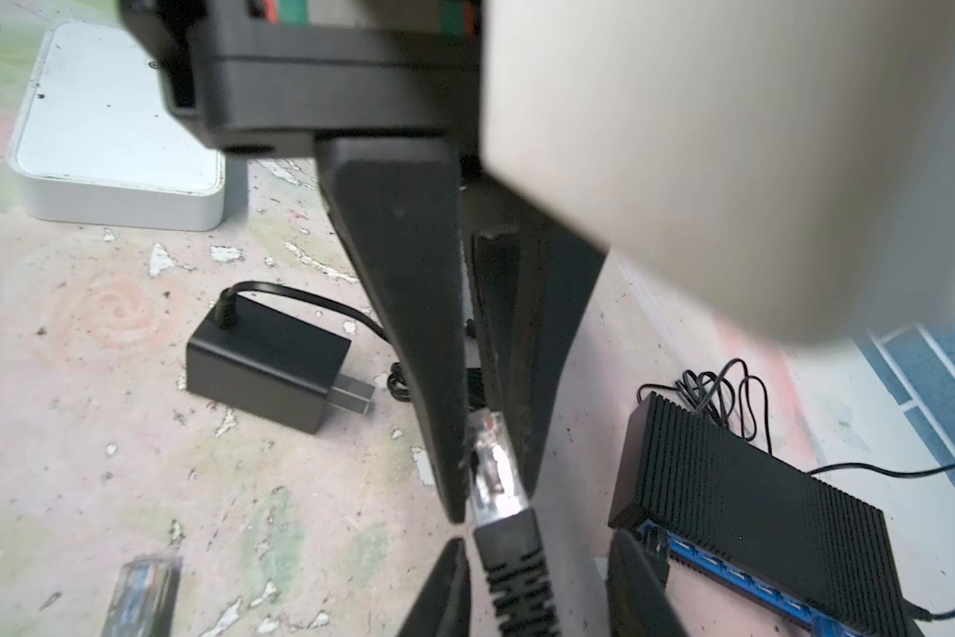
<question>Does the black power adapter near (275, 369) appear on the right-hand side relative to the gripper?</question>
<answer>Nope.</answer>
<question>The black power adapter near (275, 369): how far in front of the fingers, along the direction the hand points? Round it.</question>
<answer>About 3 inches.</answer>
